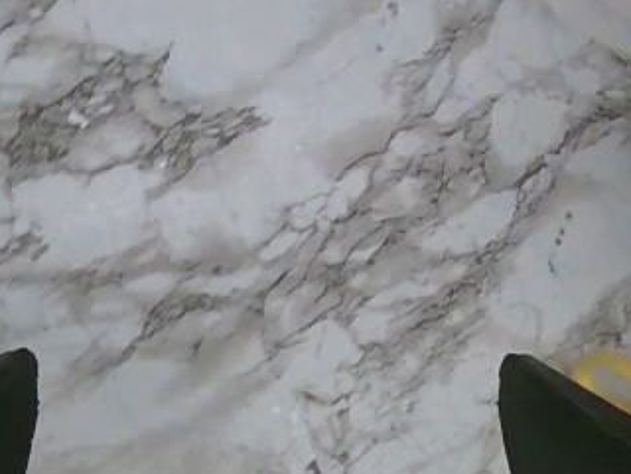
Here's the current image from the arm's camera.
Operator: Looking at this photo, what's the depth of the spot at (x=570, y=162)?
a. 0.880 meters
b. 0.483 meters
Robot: b.
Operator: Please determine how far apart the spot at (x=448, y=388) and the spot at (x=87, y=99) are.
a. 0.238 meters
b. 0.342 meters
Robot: a.
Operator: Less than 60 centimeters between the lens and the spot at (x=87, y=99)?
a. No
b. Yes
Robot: b.
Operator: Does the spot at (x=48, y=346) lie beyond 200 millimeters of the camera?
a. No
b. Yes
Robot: b.
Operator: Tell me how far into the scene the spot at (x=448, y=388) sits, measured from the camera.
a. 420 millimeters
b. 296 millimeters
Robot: a.
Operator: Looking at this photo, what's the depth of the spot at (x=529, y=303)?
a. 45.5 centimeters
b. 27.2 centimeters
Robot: a.
